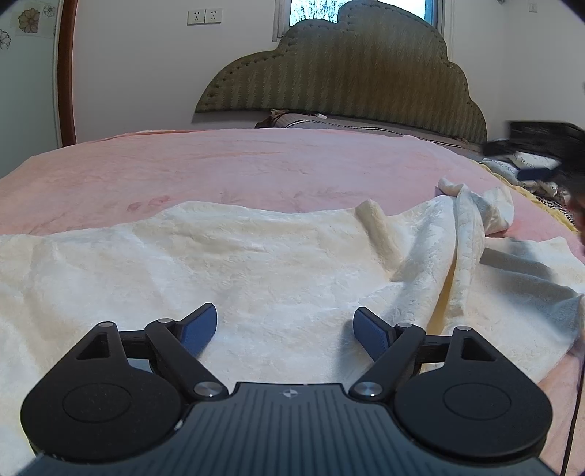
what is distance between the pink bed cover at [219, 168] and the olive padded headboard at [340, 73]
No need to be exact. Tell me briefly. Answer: Around 126 cm.
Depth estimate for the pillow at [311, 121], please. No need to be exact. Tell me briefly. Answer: 113 cm from the camera.
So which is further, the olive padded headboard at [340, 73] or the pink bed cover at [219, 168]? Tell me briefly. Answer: I'd go with the olive padded headboard.
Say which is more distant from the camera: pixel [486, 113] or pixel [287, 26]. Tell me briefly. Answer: Pixel [486, 113], by depth.
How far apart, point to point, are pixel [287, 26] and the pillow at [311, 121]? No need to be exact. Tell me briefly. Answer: Roughly 62 cm.
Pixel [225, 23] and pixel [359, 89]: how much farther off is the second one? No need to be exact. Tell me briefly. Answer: 30 cm behind.
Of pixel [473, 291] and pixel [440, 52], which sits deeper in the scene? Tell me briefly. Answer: Looks like pixel [440, 52].
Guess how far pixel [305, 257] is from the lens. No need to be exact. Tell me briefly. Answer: 20 cm, roughly.
